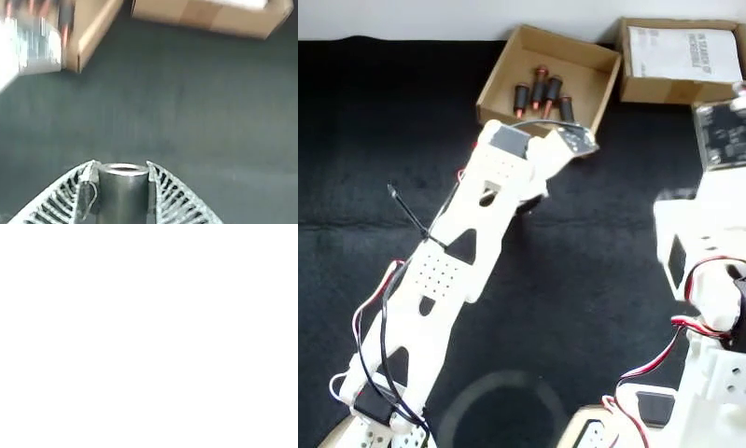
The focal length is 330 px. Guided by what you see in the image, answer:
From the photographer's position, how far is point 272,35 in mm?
478

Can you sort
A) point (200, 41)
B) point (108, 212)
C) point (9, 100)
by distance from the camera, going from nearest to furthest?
point (108, 212) < point (9, 100) < point (200, 41)

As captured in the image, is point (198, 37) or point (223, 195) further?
point (198, 37)

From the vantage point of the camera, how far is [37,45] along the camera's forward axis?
0.874 ft

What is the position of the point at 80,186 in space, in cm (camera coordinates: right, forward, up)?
(-2.4, 11.5, -2.6)

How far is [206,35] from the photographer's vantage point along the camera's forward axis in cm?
45.6

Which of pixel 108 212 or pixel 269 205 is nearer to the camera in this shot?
pixel 108 212

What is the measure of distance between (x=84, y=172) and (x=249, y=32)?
0.392m

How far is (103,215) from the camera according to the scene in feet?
0.406

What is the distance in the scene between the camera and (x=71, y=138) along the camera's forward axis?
0.353 m

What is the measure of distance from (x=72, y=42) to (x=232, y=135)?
21.7cm

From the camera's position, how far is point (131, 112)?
1.252ft

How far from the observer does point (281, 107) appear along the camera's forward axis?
0.426 meters

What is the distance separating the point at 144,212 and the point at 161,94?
282mm

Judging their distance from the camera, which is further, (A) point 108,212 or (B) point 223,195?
(B) point 223,195

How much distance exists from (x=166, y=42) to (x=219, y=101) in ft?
0.339

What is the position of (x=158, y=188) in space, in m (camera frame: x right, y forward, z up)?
(0.003, 0.118, -0.027)

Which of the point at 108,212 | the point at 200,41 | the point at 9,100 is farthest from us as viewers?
the point at 200,41

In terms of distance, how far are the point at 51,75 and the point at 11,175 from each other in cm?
12.2

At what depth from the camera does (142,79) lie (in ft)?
1.325

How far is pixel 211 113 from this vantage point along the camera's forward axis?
0.402 metres

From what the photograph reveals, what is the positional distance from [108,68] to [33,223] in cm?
31.8

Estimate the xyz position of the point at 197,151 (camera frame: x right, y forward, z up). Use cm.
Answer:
(5.4, 37.6, -4.4)
